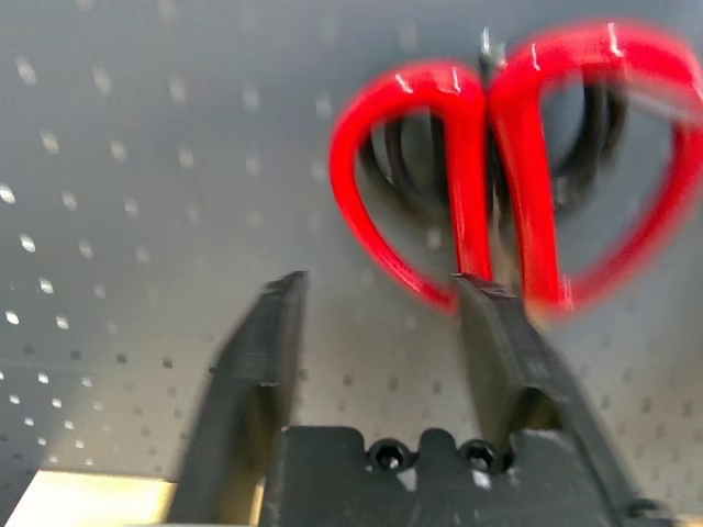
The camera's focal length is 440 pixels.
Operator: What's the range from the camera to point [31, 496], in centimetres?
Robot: It's 28.8 centimetres away.
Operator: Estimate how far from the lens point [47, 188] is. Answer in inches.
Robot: The depth is 6.2 inches.
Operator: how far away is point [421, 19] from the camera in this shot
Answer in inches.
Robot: Around 4.9 inches.
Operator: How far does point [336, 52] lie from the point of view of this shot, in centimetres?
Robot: That's 12.9 centimetres.
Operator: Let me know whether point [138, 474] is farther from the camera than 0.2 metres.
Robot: Yes.
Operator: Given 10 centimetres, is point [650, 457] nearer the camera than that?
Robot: No.
